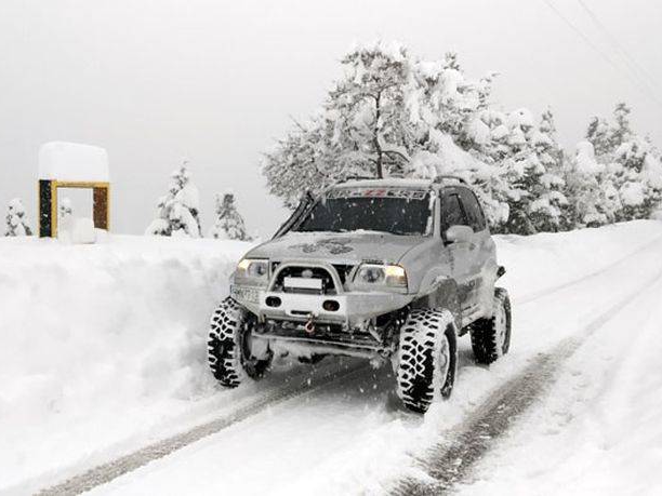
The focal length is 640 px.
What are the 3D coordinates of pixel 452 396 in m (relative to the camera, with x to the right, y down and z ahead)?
(1.17, 1.42, 6.14)

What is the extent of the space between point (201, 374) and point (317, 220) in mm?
2051

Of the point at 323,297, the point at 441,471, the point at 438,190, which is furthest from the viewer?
the point at 438,190

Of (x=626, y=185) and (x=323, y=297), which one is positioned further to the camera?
(x=626, y=185)

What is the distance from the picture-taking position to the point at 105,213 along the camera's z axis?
9.85 metres

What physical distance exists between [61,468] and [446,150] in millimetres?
18956

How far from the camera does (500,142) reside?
38222mm

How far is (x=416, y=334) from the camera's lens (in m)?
5.45

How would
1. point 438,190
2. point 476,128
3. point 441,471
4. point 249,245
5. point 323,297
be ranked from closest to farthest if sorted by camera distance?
point 441,471 → point 323,297 → point 438,190 → point 249,245 → point 476,128

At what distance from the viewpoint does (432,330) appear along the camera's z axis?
5456 millimetres

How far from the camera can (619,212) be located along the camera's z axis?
6087 cm

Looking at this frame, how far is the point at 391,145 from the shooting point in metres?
21.4

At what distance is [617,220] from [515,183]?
105 feet

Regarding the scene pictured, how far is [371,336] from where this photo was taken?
5697 mm

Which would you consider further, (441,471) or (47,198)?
(47,198)

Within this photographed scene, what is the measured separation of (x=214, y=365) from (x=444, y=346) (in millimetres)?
2150

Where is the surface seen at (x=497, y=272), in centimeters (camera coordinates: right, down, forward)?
(215, 32, 832)

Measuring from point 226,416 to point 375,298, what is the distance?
1.65m

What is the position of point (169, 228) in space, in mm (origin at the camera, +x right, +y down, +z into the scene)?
(-9463, -1140, 37651)

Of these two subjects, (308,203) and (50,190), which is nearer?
(308,203)

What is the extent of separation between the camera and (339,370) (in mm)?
7269

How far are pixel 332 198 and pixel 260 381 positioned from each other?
2.17 meters

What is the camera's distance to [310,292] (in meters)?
5.52
